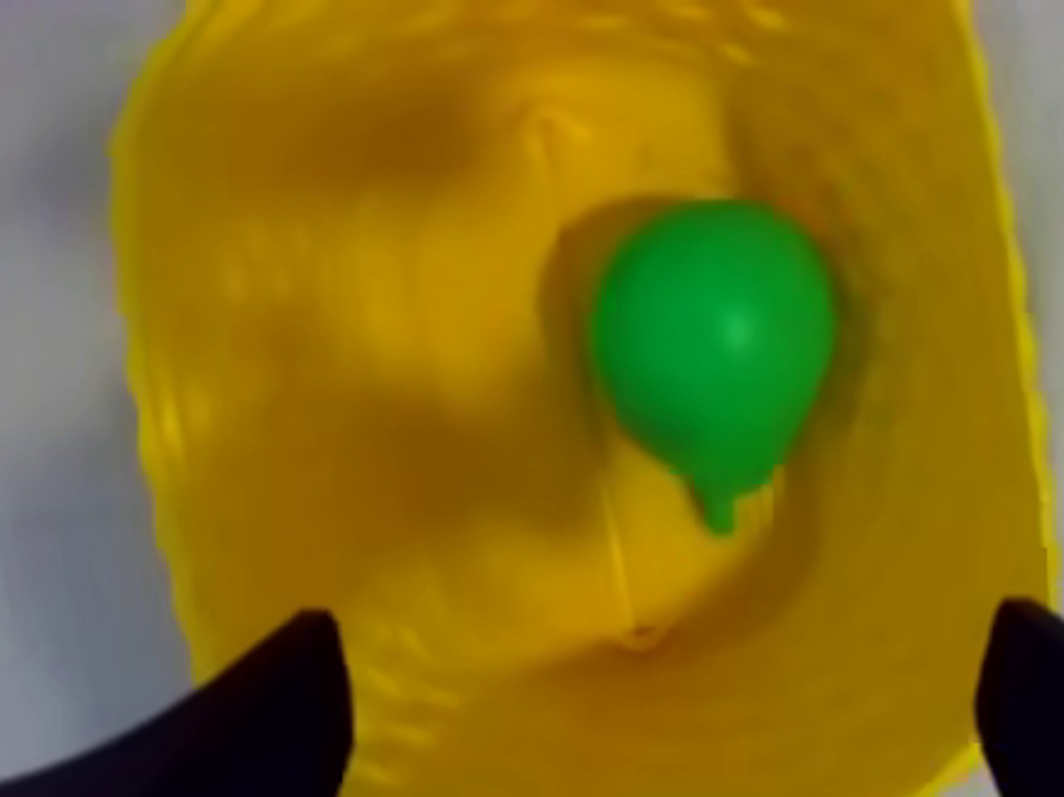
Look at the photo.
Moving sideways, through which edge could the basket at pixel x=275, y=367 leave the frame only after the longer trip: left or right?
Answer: right
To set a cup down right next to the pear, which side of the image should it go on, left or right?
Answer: right
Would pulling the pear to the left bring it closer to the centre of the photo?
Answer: yes
